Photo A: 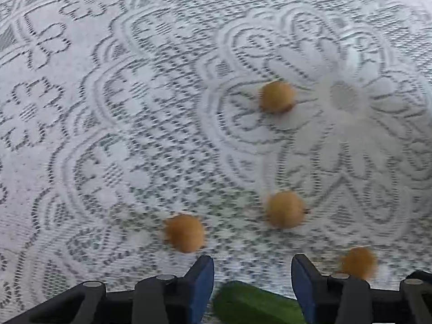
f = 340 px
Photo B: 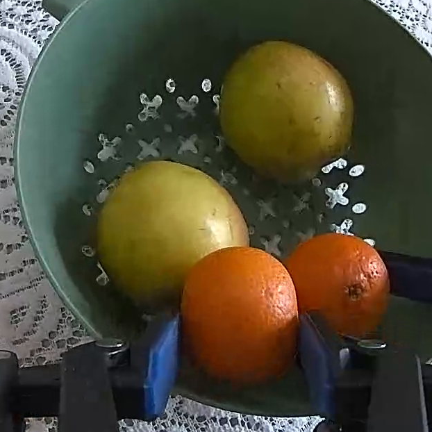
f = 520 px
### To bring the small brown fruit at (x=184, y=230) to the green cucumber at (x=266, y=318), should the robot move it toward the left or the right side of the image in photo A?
Right.

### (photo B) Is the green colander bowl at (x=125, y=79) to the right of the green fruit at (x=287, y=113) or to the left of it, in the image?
Left.

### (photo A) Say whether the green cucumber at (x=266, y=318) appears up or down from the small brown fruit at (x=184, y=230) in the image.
Down.

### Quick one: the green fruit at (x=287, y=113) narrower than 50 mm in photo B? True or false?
False.

